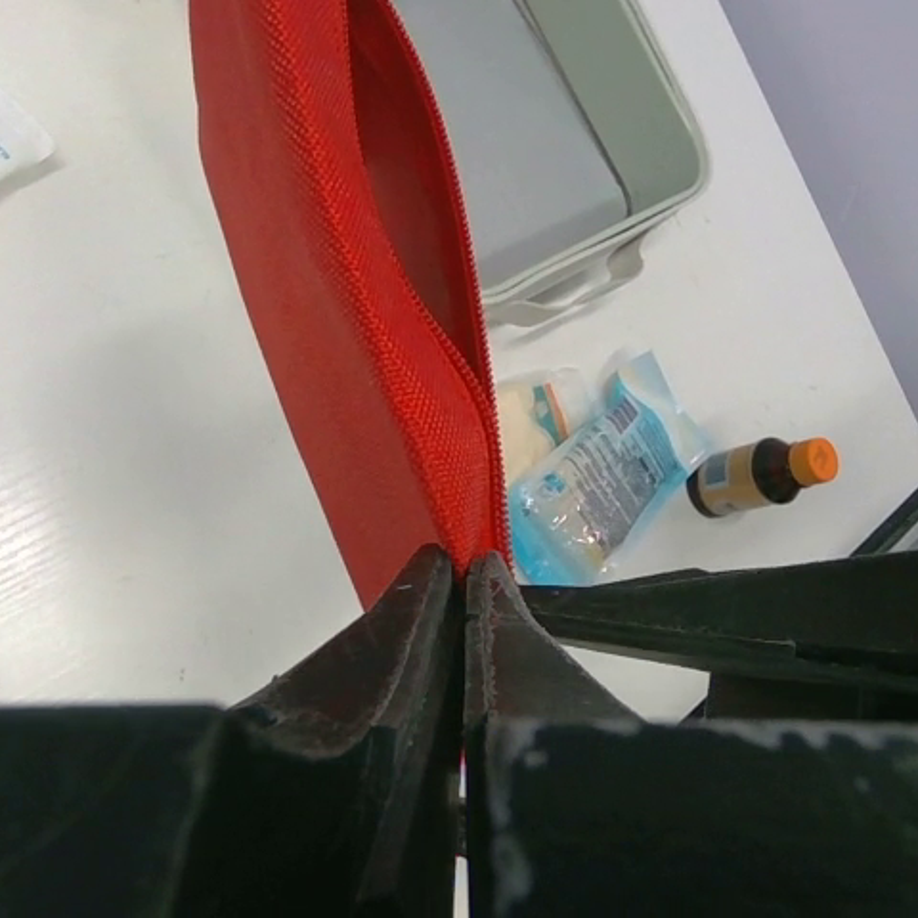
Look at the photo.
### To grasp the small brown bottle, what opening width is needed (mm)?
Around 40 mm

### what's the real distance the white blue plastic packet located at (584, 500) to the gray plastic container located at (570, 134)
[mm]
Around 265 mm

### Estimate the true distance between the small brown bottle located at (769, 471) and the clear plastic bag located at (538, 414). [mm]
Around 152 mm

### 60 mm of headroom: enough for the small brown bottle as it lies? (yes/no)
No

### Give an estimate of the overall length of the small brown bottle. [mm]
Around 100 mm

